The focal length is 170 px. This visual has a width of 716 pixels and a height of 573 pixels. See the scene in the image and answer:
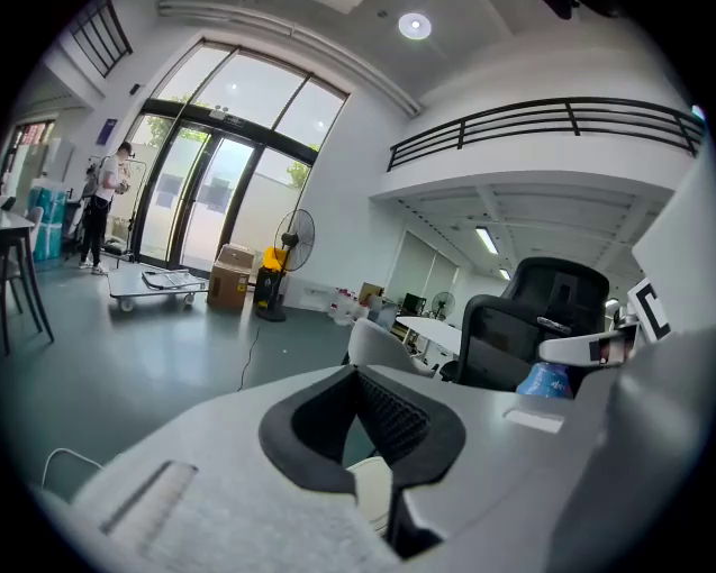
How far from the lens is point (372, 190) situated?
312.0 cm

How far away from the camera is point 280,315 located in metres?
2.228

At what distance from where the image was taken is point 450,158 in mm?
1743

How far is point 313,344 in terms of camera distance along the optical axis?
1.852m

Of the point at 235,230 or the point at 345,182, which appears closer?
the point at 235,230

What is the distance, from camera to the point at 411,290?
15.489ft

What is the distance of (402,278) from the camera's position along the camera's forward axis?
436.0cm

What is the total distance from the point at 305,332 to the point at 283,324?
30.0 centimetres

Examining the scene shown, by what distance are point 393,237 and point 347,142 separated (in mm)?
2235

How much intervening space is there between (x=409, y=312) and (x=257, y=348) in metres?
3.536

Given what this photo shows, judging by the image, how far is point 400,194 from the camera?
267.3 centimetres

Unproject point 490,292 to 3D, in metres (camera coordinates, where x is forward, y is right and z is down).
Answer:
(5.348, 4.883, 0.246)

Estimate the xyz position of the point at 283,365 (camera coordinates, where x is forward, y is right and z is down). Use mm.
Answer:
(1309, -631, 681)

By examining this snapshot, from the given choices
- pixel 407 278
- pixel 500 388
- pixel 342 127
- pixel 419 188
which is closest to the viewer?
pixel 500 388

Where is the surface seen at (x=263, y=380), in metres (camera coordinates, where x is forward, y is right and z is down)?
(1.051, -0.683, 0.687)

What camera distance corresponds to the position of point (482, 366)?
1.520 feet

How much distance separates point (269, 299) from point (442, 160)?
10.407ft

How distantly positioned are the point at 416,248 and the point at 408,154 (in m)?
2.363

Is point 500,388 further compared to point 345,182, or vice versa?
point 345,182

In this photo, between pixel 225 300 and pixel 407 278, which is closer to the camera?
pixel 225 300

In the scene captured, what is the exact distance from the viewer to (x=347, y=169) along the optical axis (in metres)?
2.806

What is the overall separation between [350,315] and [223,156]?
3438 millimetres

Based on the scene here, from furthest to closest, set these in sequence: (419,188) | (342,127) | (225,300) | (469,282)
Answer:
1. (469,282)
2. (342,127)
3. (419,188)
4. (225,300)
